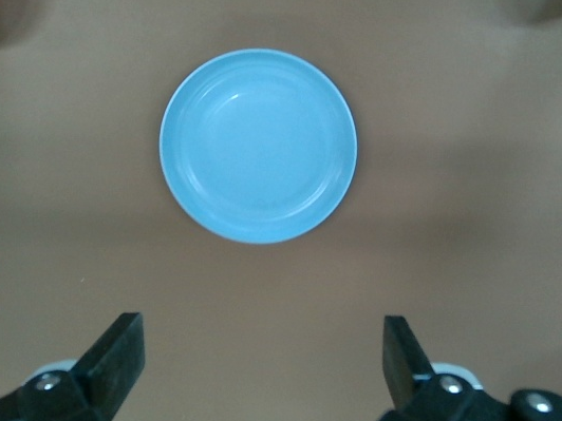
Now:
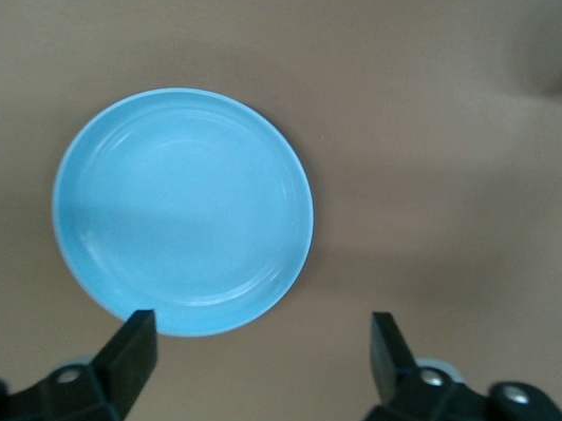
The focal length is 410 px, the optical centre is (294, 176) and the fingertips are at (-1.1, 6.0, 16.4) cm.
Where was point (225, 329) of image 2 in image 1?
[294, 236]
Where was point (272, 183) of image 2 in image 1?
[320, 117]
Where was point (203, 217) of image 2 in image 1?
[271, 152]
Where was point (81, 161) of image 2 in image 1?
[177, 114]
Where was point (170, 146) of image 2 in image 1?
[241, 97]
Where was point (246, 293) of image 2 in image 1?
[306, 208]
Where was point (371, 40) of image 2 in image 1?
out of view
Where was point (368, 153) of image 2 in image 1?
[392, 86]
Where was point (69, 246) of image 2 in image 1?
[174, 182]
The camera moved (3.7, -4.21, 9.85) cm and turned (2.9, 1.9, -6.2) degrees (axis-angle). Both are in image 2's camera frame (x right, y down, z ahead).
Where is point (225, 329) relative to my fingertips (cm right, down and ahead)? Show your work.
In image 1: (294, 236)
Lens distortion: small
Corrected for the turn = (294, 236) rotated by (-2.9, -1.9, 6.2) degrees = (273, 256)
Disparity in y = 256 - 329 = -73 px
Pixels from centre = 256 - 176 = 80 px
Depth = (focal length · move down - pixels from centre · move ahead) / disparity = (410 · (-4.21) - 80 · 9.85) / (-73) = (-1726.1 - 788) / (-73) = -2514.1 / (-73) = 34.4 cm
Right of the camera = (x - centre x) · depth / focal length = (225 - 294) · 34.4 / 410 = -5.8 cm
Down from the camera = (y - centre y) · depth / focal length = (329 - 176) · 34.4 / 410 = 12.8 cm
Offset = (right, down, depth) - fingertips = (-5.8, 12.8, 34.4) - (-1.1, 6.0, 16.4) = (-4.7, 6.8, 18.0) cm
Between the fingers? no
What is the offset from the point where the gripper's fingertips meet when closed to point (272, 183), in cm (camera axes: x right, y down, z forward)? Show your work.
In image 1: (320, 117)
Lens distortion: small
Corrected for the turn = (320, 117) rotated by (-2.9, -1.9, 6.2) degrees = (311, 140)
Disparity in y = 140 - 183 = -43 px
Pixels from centre = 140 - 176 = -36 px
Depth = (focal length · move down - pixels from centre · move ahead) / disparity = (410 · (-4.21) - (-36) · 9.85) / (-43) = (-1726.1 - (-354.6)) / (-43) = -1371.5 / (-43) = 31.9 cm
Right of the camera = (x - centre x) · depth / focal length = (272 - 294) · 31.9 / 410 = -1.7 cm
Down from the camera = (y - centre y) · depth / focal length = (183 - 176) · 31.9 / 410 = 0.5 cm
Offset = (right, down, depth) - fingertips = (-1.7, 0.5, 31.9) - (-1.1, 6.0, 16.4) = (-0.6, -5.5, 15.5) cm
Between the fingers? no
